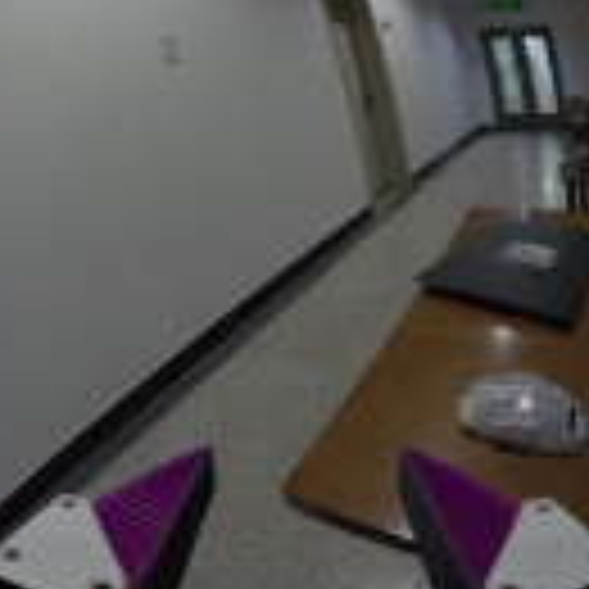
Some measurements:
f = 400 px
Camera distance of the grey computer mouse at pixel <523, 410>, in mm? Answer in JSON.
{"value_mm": 278}

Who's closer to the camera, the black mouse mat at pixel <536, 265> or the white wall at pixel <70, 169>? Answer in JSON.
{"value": "black mouse mat"}

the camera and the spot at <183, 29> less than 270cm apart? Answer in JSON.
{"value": true}

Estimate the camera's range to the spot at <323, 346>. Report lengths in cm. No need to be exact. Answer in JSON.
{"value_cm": 190}

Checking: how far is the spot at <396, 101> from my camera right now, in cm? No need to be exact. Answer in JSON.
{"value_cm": 348}

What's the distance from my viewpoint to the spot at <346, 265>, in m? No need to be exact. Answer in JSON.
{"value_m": 2.66}

